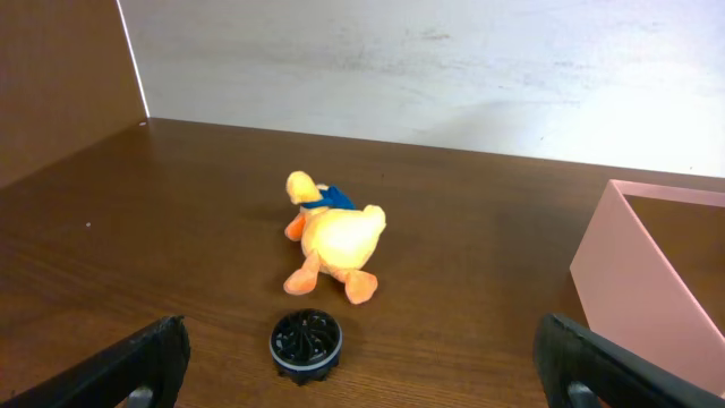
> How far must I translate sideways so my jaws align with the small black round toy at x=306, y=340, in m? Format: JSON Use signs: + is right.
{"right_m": -0.040}
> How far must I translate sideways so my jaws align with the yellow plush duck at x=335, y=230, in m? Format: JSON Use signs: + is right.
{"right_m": -0.024}
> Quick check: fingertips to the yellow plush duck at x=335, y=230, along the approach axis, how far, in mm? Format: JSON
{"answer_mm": 209}
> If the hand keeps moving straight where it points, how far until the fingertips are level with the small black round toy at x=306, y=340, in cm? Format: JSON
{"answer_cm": 12.0}
